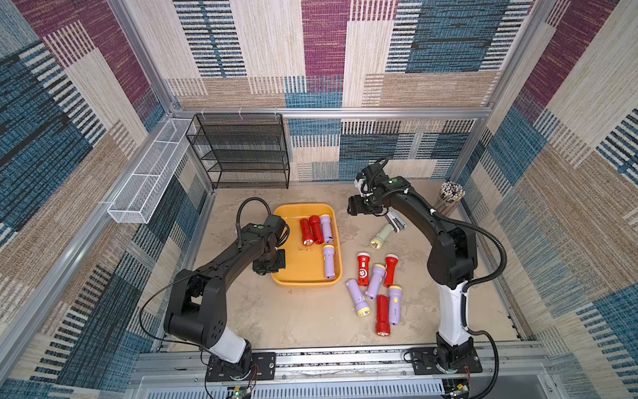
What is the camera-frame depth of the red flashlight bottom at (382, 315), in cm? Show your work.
Opposite edges: (382, 295), (382, 335)
True span: about 12.2 cm
Apparent span = 335 - 295 = 40 px
Focal length: about 250 px
Distance = focal length * true span / apparent span = 250 * 12.2 / 40 = 76.2 cm
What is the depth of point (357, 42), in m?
0.786
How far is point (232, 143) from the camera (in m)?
1.082
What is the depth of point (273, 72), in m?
0.853
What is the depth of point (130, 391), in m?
0.723
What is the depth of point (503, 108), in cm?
90.3
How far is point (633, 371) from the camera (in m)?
0.549
